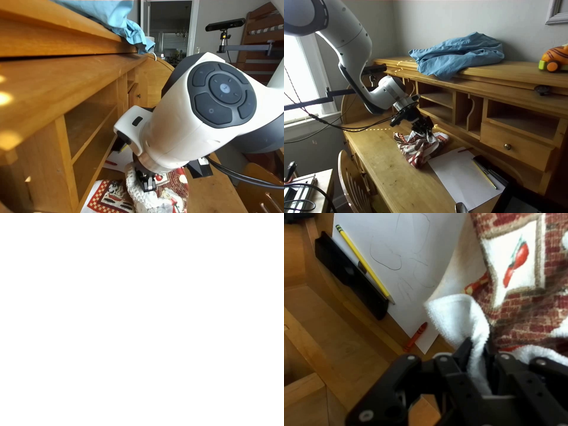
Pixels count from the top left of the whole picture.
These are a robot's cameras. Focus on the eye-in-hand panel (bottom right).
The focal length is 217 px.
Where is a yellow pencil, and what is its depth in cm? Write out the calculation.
Location: (365, 263)
Opposite edges: (336, 224), (394, 304)
Span in the image = sqrt((394 - 336)**2 + (304 - 224)**2) = 99 px
Physical span ~ 17.5 cm
Distance = focal length * physical span / span in the image = 217 * 17.5 / 99 = 38.4 cm
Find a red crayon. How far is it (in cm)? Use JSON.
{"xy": [415, 336], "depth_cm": 34.8}
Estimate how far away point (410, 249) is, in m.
0.291
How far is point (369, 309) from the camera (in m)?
0.391
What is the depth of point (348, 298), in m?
0.430
